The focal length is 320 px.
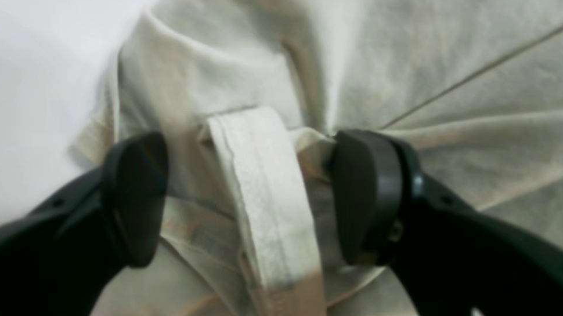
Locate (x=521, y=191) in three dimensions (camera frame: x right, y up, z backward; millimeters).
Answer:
(82, -11, -113)

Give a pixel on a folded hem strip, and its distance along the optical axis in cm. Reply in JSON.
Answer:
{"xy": [270, 214], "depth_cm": 8.7}

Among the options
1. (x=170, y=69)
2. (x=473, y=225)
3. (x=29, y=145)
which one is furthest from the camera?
(x=29, y=145)

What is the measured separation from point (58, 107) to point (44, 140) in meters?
0.02

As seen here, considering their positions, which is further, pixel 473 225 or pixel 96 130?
pixel 96 130

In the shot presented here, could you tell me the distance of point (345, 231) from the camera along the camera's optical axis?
0.313ft

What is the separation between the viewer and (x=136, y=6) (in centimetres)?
12.9

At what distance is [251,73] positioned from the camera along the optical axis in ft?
0.35

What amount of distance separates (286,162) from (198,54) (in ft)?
0.15

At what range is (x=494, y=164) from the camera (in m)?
0.11

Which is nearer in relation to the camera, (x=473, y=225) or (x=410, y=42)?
(x=473, y=225)

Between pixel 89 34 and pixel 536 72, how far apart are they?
0.17m

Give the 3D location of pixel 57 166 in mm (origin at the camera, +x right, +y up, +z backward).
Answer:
(-111, -4, -147)

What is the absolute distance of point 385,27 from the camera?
0.11 meters

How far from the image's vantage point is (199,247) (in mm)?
113

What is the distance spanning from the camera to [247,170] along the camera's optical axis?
0.289 ft

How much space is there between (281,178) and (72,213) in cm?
5.3

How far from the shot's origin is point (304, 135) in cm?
11.0
